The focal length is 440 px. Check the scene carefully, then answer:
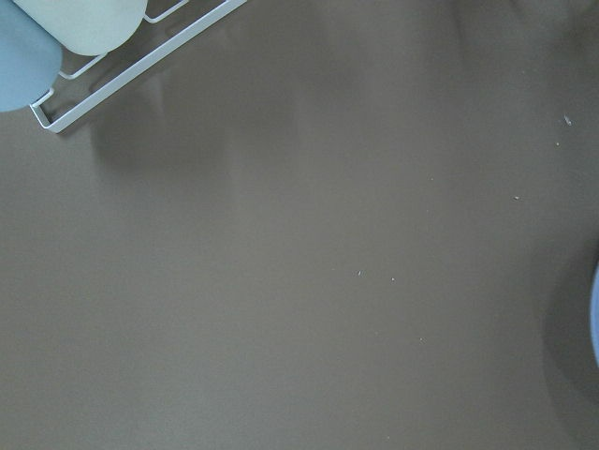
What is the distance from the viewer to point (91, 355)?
372mm

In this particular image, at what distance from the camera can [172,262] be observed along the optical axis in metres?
0.369

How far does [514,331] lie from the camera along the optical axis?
33.8cm

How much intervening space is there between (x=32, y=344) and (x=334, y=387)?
0.264 metres

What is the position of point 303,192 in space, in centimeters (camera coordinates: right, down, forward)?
(0.3, -2.9, 36.1)

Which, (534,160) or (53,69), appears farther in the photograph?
(534,160)

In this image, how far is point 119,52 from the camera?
1.255 feet

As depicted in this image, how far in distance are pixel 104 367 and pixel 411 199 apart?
293 mm

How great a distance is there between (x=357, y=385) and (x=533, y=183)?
21.2 cm

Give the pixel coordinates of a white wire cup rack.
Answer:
(140, 66)

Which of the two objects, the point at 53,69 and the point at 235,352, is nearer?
the point at 53,69

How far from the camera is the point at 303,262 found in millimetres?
357

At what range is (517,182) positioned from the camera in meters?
0.344

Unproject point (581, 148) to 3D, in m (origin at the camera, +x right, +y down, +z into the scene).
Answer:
(0.221, -0.062, 0.340)

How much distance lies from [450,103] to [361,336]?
0.201 meters

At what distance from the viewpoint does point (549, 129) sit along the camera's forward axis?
343mm

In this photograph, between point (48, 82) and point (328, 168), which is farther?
point (328, 168)

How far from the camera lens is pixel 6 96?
0.932 ft
